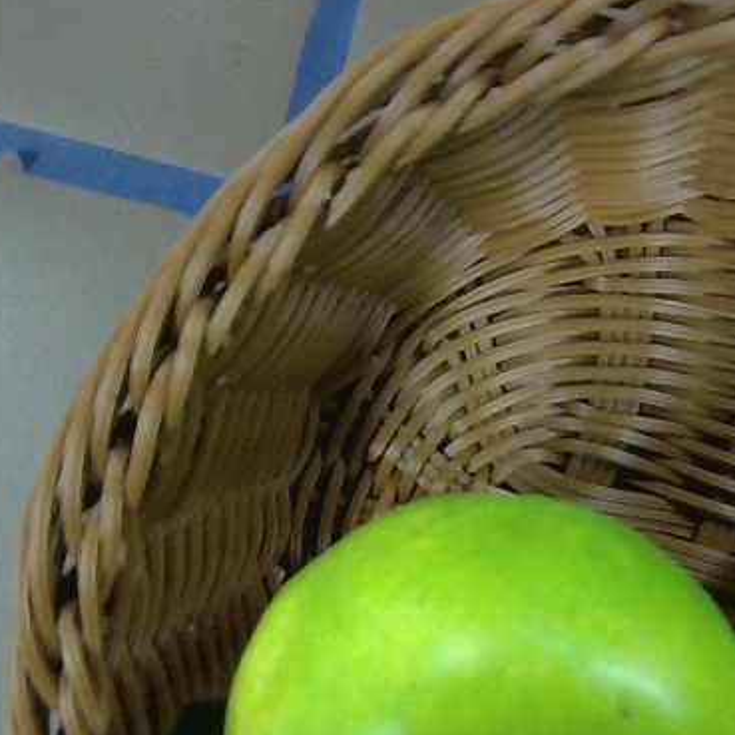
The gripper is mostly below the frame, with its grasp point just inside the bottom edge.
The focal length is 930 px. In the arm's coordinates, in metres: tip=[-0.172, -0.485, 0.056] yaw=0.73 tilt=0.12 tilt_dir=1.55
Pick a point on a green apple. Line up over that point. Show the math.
Green apple: at (508, 690)
Where the gripper would land: (488, 723)
Offset right in the picture: about -0.004 m
Offset up in the picture: about 0.022 m
Picture right, in the arm's axes = (cos(yaw), sin(yaw)) = (cos(0.73), sin(0.73)) = (0.745, 0.667)
Picture up, in the arm's axes = (-sin(yaw), cos(yaw)) = (-0.667, 0.745)
Move = offset right * picture right + offset up * picture up = -0.004 * (0.745, 0.667) + 0.022 * (-0.667, 0.745) = (-0.018, 0.014) m
New position = tip + move = (-0.172, -0.485) + (-0.018, 0.014) = (-0.190, -0.471) m
Length of the move = sqrt((-0.018)^2 + 0.014^2) = 0.023 m
Lined up before the move (within 0.02 m)? 0.023 >= 0.02, so no
